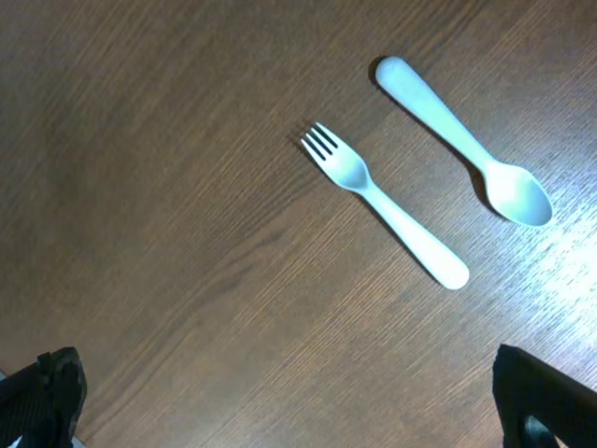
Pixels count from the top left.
Quick sanity check: the spot at pixel x=351, y=56 more than 620mm out from the camera? Write 1 for yes and 0 for no.
0
From the camera, how far is the spot at pixel x=218, y=187? (Unit: mm) A rough figure will do.
Somewhere near 304mm.
Give me the range from the camera to the spot at pixel x=355, y=140. (Unit: mm) A rough figure will do.
Approximately 295mm.
